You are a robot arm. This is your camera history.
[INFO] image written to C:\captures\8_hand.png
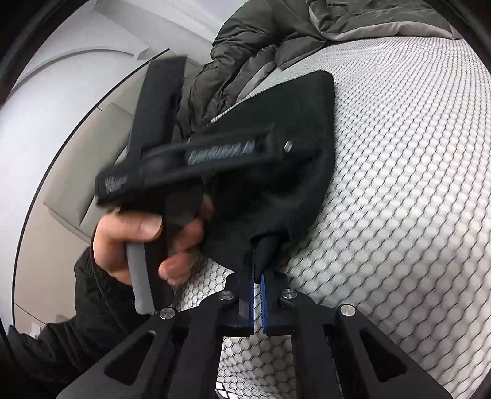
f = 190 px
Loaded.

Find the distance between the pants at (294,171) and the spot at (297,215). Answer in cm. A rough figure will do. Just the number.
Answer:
4
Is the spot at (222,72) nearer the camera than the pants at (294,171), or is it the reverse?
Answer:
pants at (294,171)
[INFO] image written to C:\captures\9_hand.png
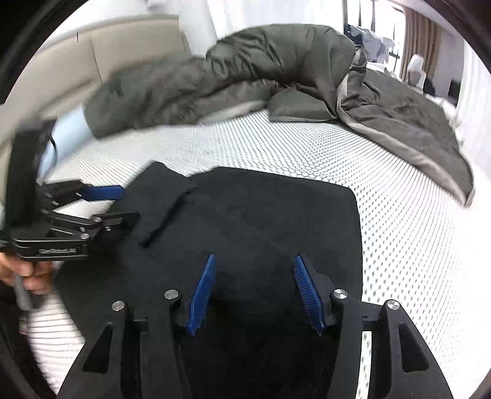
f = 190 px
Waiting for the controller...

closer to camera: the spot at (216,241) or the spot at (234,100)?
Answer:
spot at (216,241)
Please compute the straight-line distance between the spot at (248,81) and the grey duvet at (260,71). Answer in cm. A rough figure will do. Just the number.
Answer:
6
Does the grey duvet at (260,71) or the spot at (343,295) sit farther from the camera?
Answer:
grey duvet at (260,71)
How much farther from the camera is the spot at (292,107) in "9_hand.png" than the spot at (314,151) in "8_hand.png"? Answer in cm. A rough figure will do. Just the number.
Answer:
30
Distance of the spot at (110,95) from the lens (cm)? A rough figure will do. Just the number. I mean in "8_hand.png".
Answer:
109
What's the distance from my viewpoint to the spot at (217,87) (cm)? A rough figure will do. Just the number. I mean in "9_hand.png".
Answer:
45
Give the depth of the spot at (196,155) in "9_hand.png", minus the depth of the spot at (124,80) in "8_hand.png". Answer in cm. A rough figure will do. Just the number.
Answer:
-78
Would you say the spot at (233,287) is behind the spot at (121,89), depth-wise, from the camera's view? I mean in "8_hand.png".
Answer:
No.
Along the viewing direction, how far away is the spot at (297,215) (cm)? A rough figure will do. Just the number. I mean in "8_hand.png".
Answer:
14
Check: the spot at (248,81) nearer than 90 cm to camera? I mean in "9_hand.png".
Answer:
Yes.
